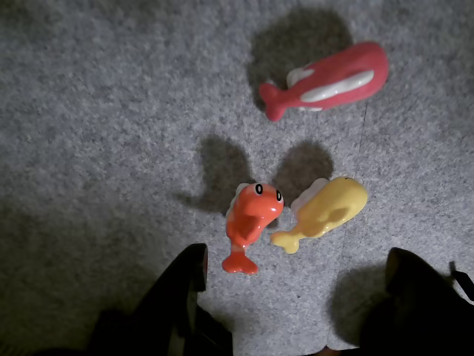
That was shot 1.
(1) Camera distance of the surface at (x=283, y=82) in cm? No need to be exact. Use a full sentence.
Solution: The surface at (x=283, y=82) sits 15 cm from the camera.
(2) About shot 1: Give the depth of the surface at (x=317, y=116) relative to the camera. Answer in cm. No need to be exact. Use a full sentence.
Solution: Measured from the camera, the surface at (x=317, y=116) is 16 cm away.
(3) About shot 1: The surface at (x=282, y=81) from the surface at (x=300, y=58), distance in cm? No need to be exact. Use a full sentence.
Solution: The surface at (x=300, y=58) lies at a distance from the surface at (x=282, y=81) of about 2 cm.
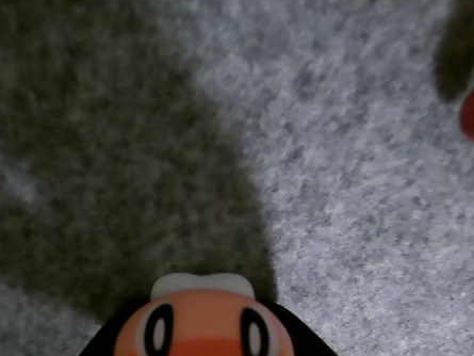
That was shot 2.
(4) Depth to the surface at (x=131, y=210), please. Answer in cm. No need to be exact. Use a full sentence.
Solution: The surface at (x=131, y=210) sits 8 cm from the camera.
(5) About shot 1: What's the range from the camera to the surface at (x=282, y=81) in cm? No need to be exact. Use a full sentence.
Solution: The camera is separated from the surface at (x=282, y=81) by 15 cm.
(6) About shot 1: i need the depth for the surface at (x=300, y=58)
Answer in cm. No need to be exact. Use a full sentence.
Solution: Relative to the camera, the surface at (x=300, y=58) sits at a depth of 14 cm.
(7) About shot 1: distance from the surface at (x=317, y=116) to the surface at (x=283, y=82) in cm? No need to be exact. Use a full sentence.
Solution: The actual distance between the surface at (x=317, y=116) and the surface at (x=283, y=82) is close to 4 cm.
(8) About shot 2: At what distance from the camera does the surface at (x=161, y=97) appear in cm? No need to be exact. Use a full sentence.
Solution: The surface at (x=161, y=97) sits 8 cm from the camera.
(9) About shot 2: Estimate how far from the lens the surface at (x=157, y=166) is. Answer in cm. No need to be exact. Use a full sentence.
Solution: Judging by eye, the surface at (x=157, y=166) is 8 cm from the camera.
